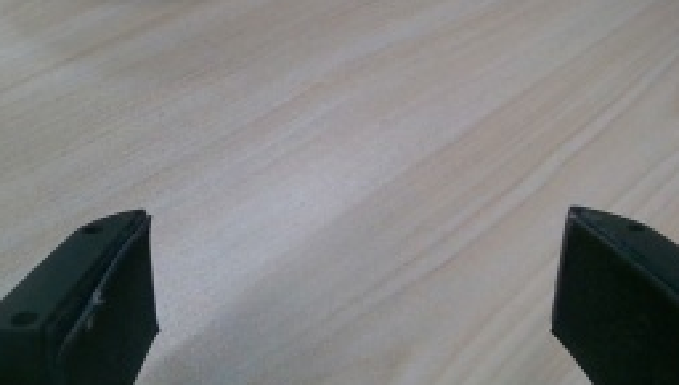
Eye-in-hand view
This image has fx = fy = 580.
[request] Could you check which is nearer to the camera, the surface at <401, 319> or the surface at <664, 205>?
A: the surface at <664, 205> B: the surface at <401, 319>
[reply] B
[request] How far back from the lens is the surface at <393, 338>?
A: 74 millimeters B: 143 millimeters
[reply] B
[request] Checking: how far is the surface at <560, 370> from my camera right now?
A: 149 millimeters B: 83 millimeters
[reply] A
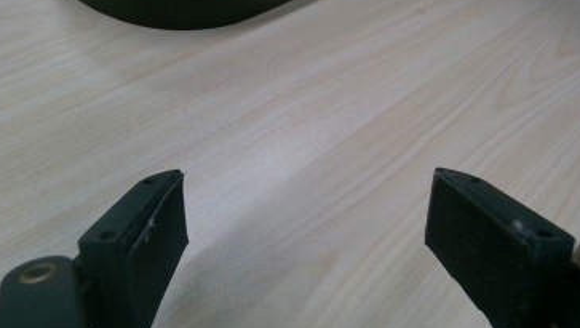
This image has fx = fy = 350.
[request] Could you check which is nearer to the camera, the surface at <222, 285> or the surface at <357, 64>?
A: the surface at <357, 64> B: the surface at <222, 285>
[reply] B
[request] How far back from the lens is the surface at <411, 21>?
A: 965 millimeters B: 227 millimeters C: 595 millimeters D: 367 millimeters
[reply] B
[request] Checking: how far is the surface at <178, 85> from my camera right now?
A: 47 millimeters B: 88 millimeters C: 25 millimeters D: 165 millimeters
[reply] D
